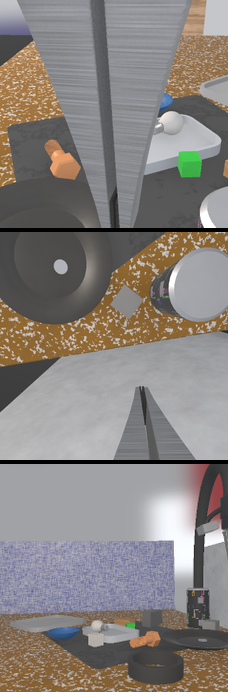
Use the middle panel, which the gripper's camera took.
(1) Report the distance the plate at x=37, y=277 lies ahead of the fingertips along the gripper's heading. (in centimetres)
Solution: about 16.2 centimetres
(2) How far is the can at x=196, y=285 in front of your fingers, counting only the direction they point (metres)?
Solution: about 0.051 metres
